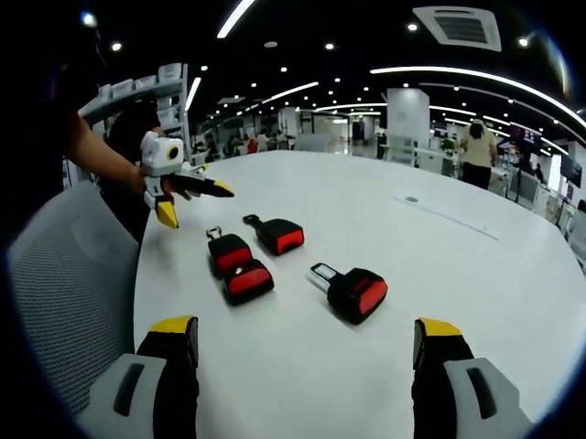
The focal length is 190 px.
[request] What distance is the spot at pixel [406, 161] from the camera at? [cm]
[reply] 275.1 cm
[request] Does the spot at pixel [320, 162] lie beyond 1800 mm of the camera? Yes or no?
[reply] no
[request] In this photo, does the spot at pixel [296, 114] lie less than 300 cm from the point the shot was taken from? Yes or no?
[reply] no
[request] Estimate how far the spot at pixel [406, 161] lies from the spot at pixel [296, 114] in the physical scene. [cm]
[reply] 433.7 cm
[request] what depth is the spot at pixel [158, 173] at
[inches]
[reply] 10.5 in
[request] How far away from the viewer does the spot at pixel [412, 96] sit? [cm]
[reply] 356.0 cm
